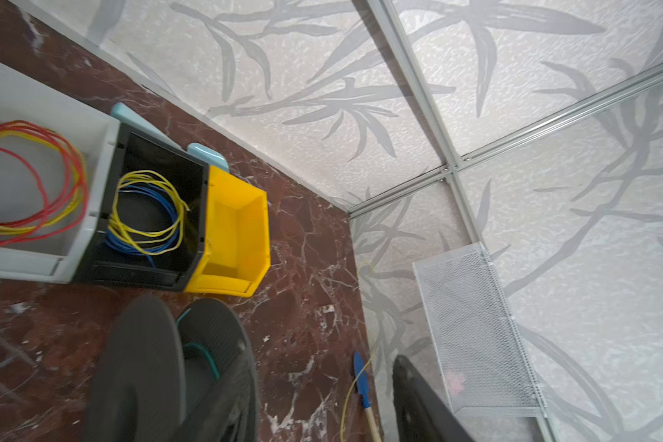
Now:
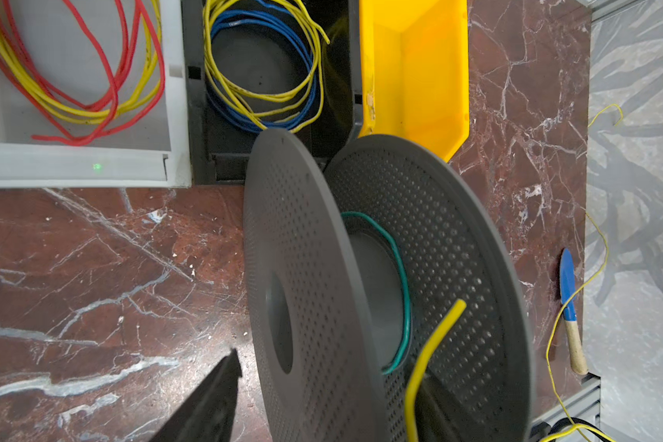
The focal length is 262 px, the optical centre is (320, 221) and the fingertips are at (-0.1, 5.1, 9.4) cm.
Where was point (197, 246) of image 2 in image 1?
[51, 335]
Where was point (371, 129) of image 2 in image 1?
[209, 255]
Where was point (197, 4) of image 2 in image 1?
[117, 186]
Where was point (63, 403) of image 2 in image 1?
out of view
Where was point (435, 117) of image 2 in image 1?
[251, 255]
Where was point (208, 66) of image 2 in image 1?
[109, 212]
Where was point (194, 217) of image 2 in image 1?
[56, 311]
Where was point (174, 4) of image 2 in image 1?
[102, 181]
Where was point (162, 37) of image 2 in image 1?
[89, 195]
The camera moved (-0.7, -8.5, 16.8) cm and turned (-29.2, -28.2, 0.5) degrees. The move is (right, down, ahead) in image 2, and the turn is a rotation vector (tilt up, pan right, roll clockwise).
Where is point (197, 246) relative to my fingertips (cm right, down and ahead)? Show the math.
Match in image 1: (51, 335)
Lens distortion: small, but non-square pixels can throw off triangulation
Depth by eye ≈ 22.6 cm
Right of the camera ≈ -10.6 cm
Down from the camera ≈ 2.0 cm
From the fingertips = (right, down, depth) − fingertips = (-10.6, 2.0, 22.6) − (-0.1, 5.1, 9.4) = (-10.5, -3.1, 13.2) cm
Between the fingers? no
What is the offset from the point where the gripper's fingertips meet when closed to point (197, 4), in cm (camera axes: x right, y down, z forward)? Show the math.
Match in image 1: (117, 186)
Lens distortion: small
With the camera's turn undone = (117, 186) rotated by (29.2, 28.2, -0.5) degrees = (257, 53)
Parallax in x = 257 − 197 = 60 px
Pixels from centre = 257 − 320 = -63 px
Depth = (focal length × move right − pixels from centre × move ahead) ÷ parallax = (262 × (-0.7) − (-63) × 16.8) ÷ 60 = (-183.4 − (-1058.4)) ÷ 60 = 875 ÷ 60 = 14.6 cm
Right of the camera ≈ -6.9 cm
Down from the camera ≈ -11.3 cm
From the fingertips = (right, down, depth) − fingertips = (-6.9, -11.3, 14.6) − (-0.1, 5.1, 9.4) = (-6.8, -16.4, 5.2) cm
Between the fingers? no
